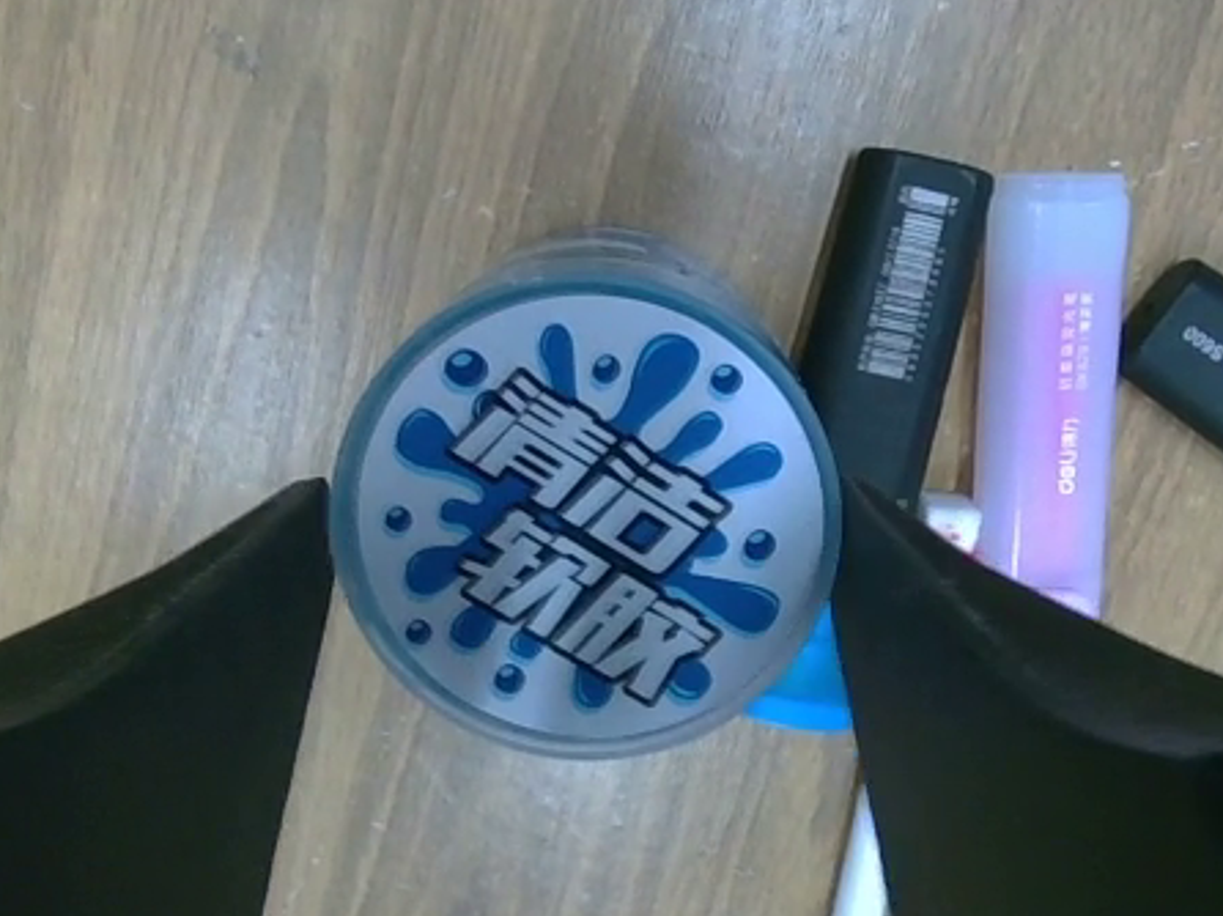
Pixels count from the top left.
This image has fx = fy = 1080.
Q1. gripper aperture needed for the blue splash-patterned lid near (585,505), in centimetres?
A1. about 6.2 centimetres

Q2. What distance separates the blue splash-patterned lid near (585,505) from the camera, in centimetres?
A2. about 13.2 centimetres

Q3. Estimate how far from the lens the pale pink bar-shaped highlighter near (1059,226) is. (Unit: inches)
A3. about 7.2 inches

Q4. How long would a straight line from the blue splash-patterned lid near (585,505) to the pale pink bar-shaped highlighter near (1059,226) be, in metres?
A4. about 0.102 metres

